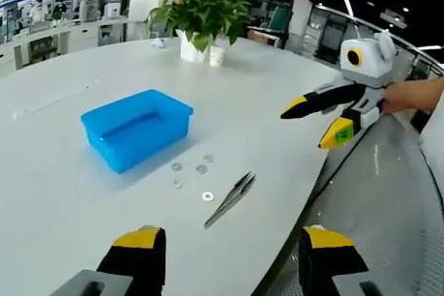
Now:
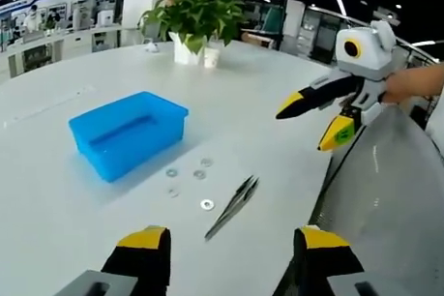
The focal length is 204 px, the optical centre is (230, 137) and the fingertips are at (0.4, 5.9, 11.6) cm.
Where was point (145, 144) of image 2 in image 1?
[152, 140]
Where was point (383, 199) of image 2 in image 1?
[374, 200]
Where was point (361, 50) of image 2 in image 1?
[362, 59]
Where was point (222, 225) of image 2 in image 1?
[220, 215]
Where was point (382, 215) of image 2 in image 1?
[372, 214]
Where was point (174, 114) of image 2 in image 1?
[180, 112]
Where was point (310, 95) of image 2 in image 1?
[313, 99]
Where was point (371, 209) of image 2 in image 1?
[361, 208]
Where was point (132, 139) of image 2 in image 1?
[140, 135]
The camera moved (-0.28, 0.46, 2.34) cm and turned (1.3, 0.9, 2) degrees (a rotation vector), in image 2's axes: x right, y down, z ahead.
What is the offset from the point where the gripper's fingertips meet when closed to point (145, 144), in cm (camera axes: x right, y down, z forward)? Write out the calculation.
Same point in image 1: (152, 140)
Lens distortion: small
With the camera's turn undone = (152, 140) rotated by (-1.3, -0.9, -2) degrees = (148, 147)
Disparity in x = 148 - 145 = 3 px, too small to triangulate
Depth by eye ≈ 26.6 cm
Right of the camera ≈ -11.7 cm
Down from the camera ≈ 0.9 cm
From the fingertips = (right, down, depth) - fingertips = (-11.7, 0.9, 26.6) - (0.4, 5.9, 11.6) = (-12.1, -5.0, 15.0) cm
Would the fingertips close on that exact spot? no
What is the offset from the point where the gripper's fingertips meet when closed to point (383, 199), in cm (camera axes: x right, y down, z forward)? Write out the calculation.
Same point in image 1: (374, 200)
Lens distortion: too large to triangulate
Depth by eye ≈ 18.4 cm
Right of the camera ≈ 18.3 cm
Down from the camera ≈ 7.4 cm
From the fingertips = (right, down, depth) - fingertips = (18.3, 7.4, 18.4) - (0.4, 5.9, 11.6) = (17.9, 1.5, 6.8) cm
Would the fingertips close on that exact spot? no
